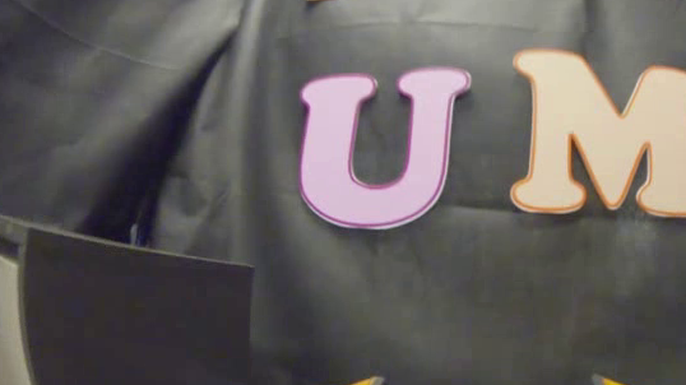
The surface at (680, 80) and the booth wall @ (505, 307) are 39 centimetres apart.
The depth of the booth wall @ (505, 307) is 39 centimetres.
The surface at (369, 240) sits 46 centimetres from the camera.
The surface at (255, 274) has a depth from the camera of 50 centimetres.
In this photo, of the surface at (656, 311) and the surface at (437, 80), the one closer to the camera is the surface at (656, 311).
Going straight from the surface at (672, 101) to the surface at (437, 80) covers 29 centimetres.
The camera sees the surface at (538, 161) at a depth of 41 centimetres.
